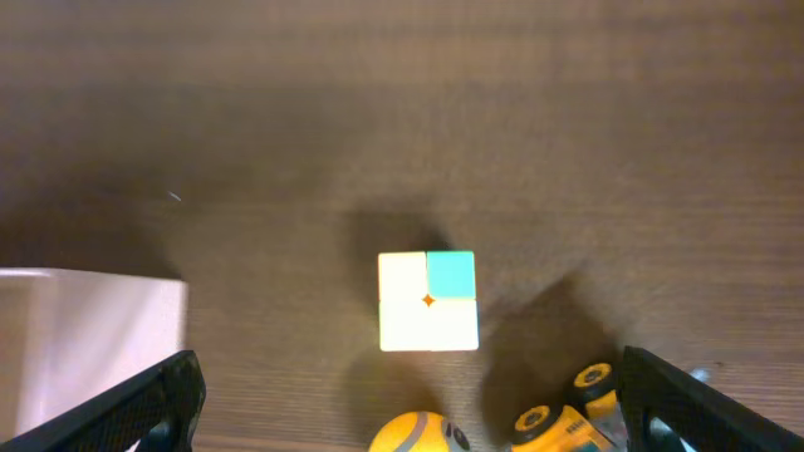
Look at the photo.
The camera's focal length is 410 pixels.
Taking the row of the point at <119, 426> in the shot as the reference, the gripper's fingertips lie above it.
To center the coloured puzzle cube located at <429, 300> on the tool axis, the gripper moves 1.5 cm to the right and 5.1 cm down.
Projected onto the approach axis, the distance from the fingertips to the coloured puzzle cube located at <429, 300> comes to 10.2 cm.
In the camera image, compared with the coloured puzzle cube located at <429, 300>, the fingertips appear lower.
